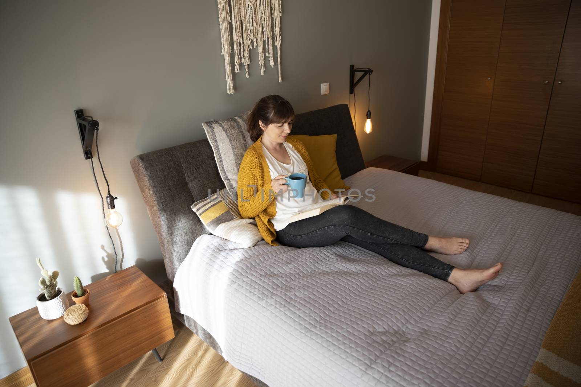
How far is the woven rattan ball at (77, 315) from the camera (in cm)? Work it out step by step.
Edges: (63, 315), (88, 315)
Real size ≈ 10.2 cm
Size in the image = 88 - 63 = 25 px
Focal length ≈ 390 px
Distance = focal length · real size / size in the image = 390 · 10.2 / 25 = 159.1 cm
